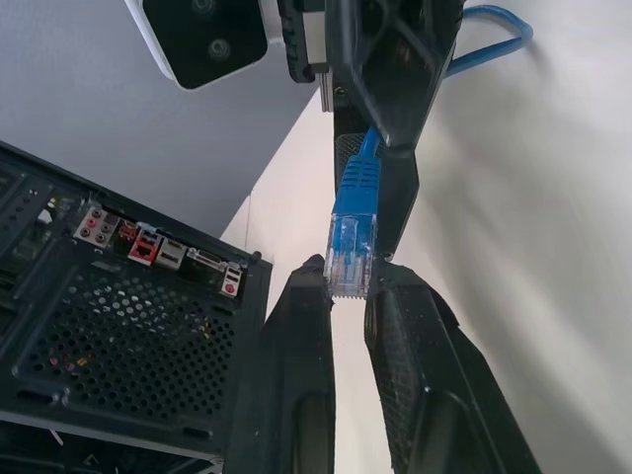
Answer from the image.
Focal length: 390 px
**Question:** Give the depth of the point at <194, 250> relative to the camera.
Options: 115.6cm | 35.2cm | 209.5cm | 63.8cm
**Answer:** 35.2cm

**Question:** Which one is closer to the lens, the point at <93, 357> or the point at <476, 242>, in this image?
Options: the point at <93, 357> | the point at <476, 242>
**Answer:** the point at <476, 242>

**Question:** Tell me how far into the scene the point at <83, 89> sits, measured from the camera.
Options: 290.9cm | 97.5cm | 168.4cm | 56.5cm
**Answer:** 56.5cm

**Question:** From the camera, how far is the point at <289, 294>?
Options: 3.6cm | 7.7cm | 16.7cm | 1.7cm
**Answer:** 7.7cm

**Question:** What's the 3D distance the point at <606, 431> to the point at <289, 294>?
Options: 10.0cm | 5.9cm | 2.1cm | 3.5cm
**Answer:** 10.0cm

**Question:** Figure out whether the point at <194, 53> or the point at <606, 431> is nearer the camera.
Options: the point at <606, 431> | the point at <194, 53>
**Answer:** the point at <606, 431>

